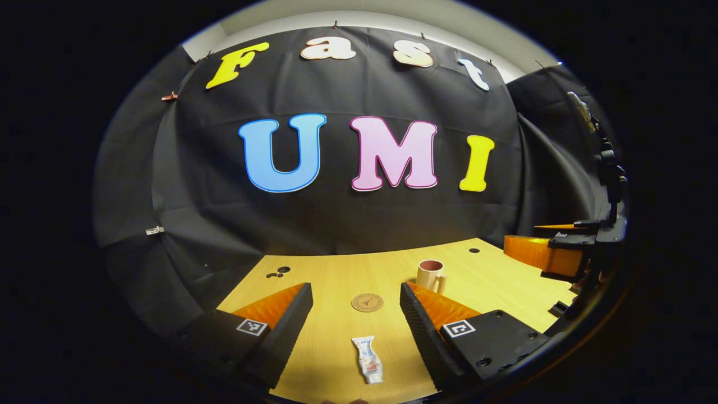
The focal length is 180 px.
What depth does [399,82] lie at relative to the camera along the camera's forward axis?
563 mm

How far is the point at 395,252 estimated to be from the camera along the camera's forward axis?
0.79m

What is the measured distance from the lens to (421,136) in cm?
63.5

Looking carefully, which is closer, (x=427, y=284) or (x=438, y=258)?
(x=427, y=284)

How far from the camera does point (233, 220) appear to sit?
634mm

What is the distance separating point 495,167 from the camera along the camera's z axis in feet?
2.28

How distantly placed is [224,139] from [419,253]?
101.9 centimetres

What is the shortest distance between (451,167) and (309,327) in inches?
32.55

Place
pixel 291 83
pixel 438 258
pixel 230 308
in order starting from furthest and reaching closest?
pixel 438 258 > pixel 291 83 > pixel 230 308

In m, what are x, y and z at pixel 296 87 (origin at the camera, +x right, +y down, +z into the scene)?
(-0.242, -0.524, 0.520)

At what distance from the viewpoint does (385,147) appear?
0.64 metres

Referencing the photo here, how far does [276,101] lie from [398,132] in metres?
0.50

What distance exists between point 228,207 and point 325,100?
2.053ft

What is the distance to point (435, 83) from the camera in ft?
1.84

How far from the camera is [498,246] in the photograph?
0.82 meters

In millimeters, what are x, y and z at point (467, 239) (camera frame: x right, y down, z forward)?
(586, 202, 826)

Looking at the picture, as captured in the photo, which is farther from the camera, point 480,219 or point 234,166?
point 480,219

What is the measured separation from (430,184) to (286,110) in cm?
66.3

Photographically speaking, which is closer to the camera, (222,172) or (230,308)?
(230,308)

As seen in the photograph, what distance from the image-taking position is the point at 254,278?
54.6 cm

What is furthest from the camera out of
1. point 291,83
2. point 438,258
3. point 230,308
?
point 438,258

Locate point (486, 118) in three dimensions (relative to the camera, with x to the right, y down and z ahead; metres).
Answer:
(0.634, -0.502, 0.620)

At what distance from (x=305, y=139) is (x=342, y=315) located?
652mm
